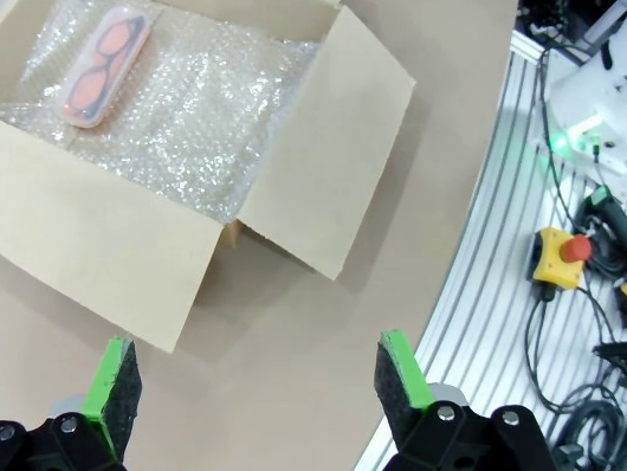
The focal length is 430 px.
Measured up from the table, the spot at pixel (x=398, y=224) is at 0.0 cm.
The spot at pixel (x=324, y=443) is 0.0 cm above the table.
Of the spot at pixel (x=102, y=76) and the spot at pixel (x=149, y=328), the spot at pixel (x=102, y=76) is lower.
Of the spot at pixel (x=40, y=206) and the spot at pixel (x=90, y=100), the spot at pixel (x=90, y=100) is lower.
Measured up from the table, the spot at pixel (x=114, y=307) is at 5.3 cm.
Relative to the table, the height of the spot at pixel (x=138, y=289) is 6.5 cm.
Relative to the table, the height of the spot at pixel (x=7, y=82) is 2.6 cm.
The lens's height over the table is 43.1 cm.
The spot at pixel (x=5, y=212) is 6.2 cm above the table.
